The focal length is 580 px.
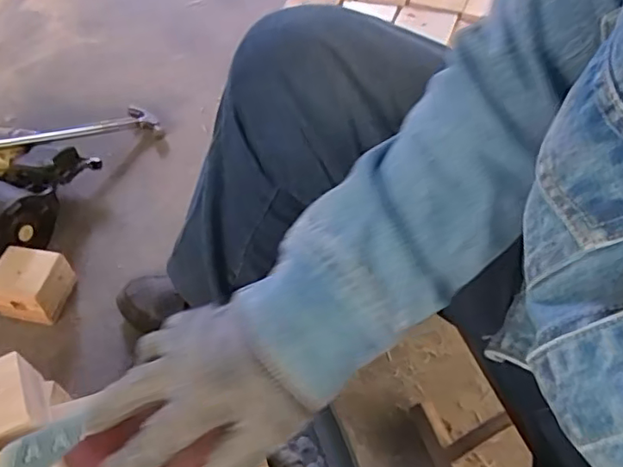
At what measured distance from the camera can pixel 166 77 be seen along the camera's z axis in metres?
1.290

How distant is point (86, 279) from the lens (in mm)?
972

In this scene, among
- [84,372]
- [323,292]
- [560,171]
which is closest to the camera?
[560,171]

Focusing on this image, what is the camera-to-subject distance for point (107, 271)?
3.242ft

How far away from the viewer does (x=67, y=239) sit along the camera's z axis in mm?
996

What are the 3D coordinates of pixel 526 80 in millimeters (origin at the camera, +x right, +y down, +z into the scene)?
(124, -88, 337)

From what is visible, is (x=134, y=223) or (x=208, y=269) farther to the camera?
(x=134, y=223)

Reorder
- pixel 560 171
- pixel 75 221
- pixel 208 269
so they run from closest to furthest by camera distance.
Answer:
pixel 560 171, pixel 208 269, pixel 75 221

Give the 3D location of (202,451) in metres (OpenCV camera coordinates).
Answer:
(-0.070, 0.140, 0.372)

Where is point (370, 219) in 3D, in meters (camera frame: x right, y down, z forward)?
(0.037, -0.009, 0.365)

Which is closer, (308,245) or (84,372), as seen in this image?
(308,245)

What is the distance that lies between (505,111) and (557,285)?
0.368 feet

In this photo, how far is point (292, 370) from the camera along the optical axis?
13.76 inches

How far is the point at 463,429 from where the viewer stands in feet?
2.644

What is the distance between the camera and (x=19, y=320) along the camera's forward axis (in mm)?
928

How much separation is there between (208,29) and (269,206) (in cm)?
96.1

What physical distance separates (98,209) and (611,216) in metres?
0.940

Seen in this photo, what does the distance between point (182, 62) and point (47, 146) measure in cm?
42.3

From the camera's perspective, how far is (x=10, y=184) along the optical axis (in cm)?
96.5

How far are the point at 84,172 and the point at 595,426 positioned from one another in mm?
996

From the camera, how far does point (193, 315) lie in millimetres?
406

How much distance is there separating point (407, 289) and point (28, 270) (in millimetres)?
718
